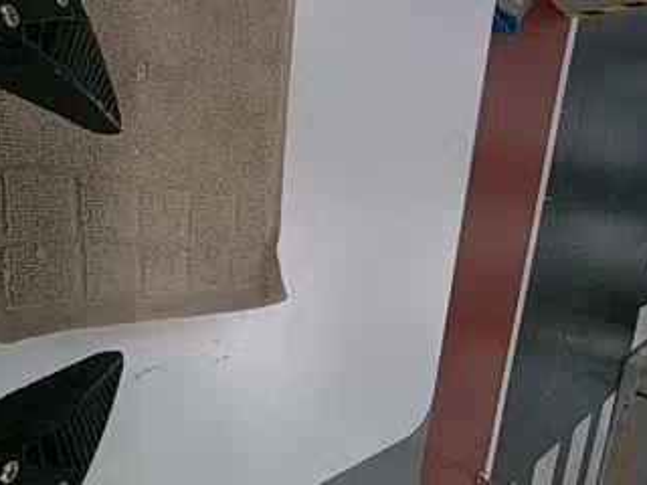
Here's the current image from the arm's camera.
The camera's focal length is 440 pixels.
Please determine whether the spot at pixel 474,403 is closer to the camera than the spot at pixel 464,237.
no

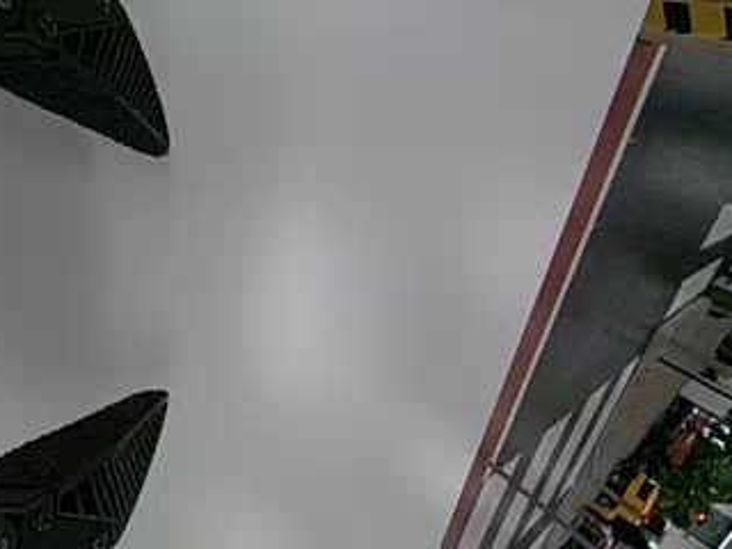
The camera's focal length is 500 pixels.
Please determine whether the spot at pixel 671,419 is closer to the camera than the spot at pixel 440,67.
no

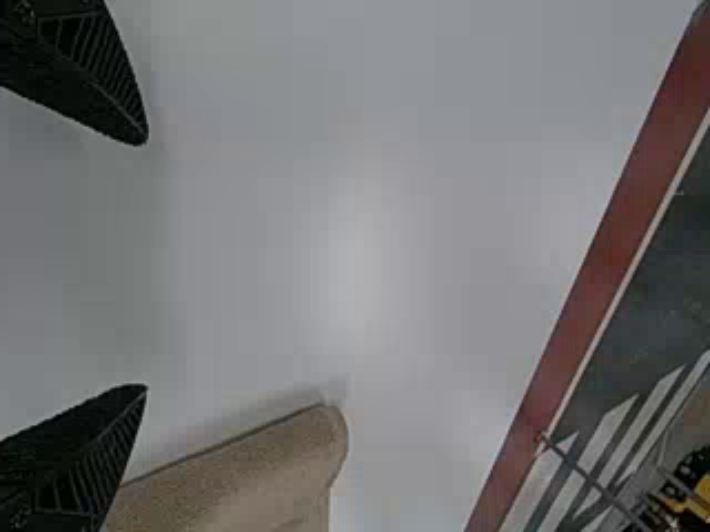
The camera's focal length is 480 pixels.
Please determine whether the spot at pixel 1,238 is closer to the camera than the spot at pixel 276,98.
yes

